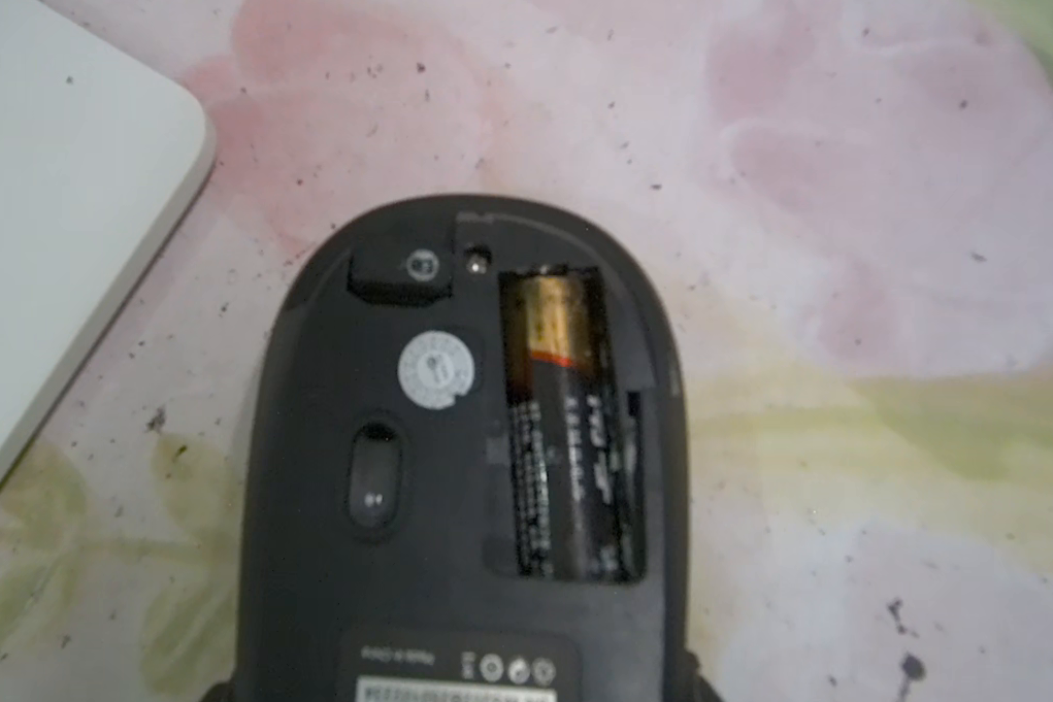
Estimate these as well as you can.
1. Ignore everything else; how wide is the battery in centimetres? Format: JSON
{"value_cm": 1.4}
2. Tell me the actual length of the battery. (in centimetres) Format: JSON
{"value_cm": 3.9}
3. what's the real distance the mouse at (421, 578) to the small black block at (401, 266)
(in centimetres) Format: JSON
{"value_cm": 3.9}
